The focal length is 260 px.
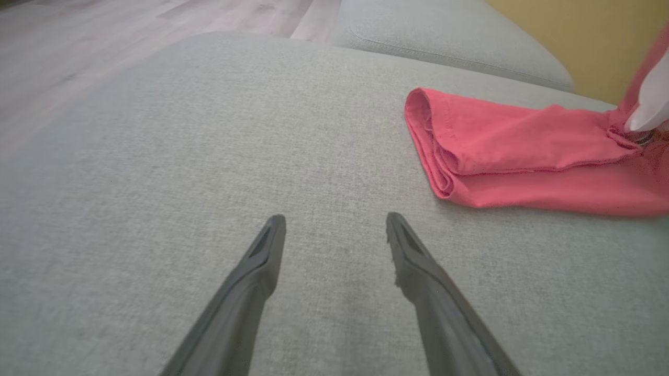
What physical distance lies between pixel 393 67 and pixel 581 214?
24.3cm

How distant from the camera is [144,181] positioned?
0.524ft

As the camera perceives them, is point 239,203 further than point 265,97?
No

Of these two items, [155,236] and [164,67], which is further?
[164,67]

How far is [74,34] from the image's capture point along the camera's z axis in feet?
3.60

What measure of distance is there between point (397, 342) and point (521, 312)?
0.240 feet

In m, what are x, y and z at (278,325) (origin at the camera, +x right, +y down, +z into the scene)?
(-0.026, 0.065, 0.118)

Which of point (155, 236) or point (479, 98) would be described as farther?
point (479, 98)

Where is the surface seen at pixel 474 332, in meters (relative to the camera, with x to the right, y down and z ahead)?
(0.033, 0.035, 0.059)

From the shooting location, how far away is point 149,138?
18.6cm

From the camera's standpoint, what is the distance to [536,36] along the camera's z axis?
0.76 metres

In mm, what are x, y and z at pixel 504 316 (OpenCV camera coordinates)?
(91, 68, 131)

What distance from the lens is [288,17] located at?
1619 millimetres

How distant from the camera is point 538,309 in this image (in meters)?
0.13

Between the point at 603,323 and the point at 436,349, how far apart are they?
0.481ft

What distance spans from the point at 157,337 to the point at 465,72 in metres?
0.41

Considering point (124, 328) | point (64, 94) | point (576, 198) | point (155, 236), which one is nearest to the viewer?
point (124, 328)

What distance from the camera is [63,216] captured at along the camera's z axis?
0.14m

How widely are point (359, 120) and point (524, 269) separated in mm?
159

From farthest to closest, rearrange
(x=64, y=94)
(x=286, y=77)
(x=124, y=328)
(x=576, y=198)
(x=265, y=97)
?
(x=64, y=94)
(x=286, y=77)
(x=265, y=97)
(x=576, y=198)
(x=124, y=328)

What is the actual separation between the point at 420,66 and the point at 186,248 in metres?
0.34

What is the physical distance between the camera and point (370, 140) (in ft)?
0.67

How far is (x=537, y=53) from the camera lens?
570mm
